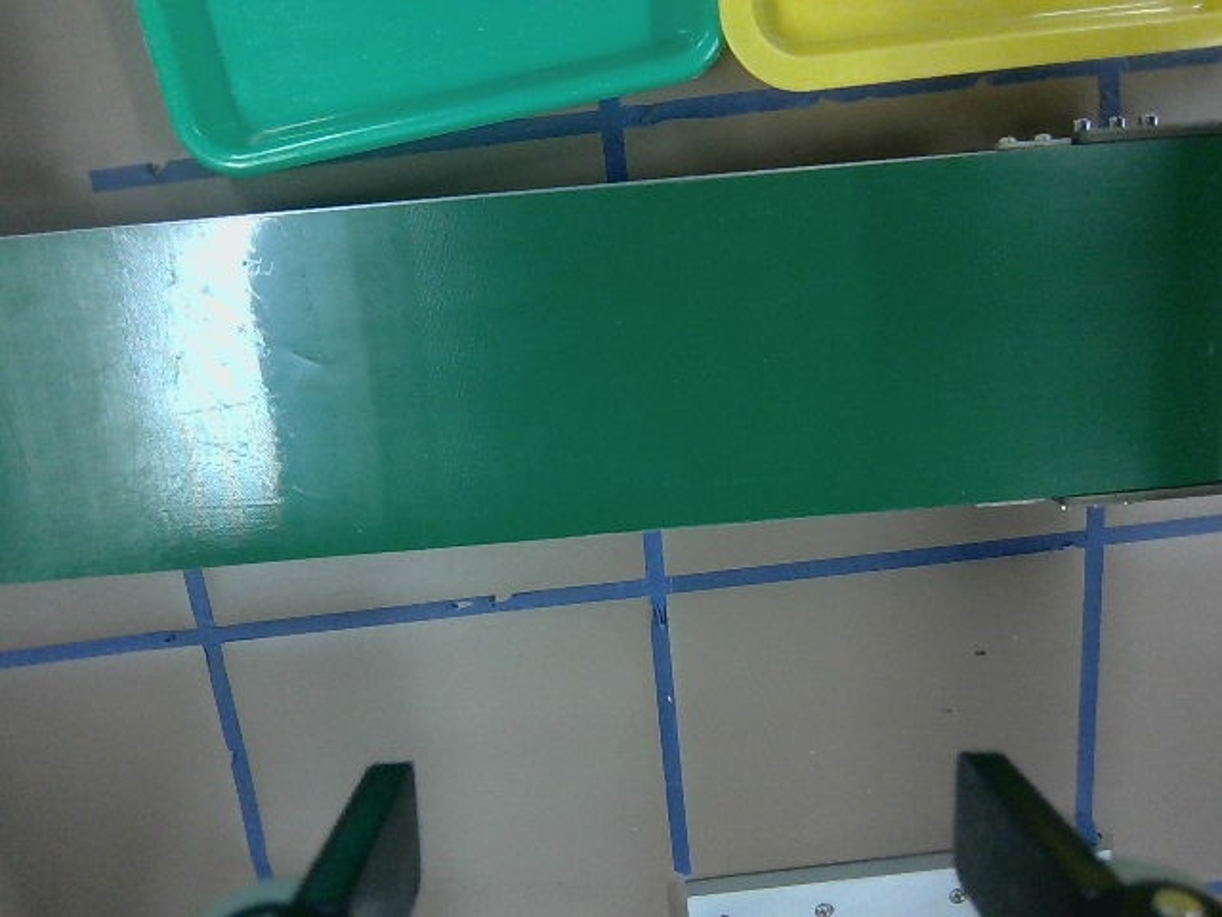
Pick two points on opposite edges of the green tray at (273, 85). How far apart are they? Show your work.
Physical size ≈ 21.5 cm
Edge pixels: (163, 86), (653, 86)
Apparent size = 653 - 163 = 490 px
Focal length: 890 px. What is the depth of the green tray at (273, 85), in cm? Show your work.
Distance from the camera = focal length * physical size / apparent size = 890 * 21.5 / 490 = 39.1 cm
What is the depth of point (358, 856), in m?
0.116
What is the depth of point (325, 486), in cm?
38.7
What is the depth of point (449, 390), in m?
0.379
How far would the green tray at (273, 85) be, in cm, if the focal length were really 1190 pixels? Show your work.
Distance from the camera = focal length * physical size / apparent size = 1190 * 21.5 / 490 = 52.2 cm
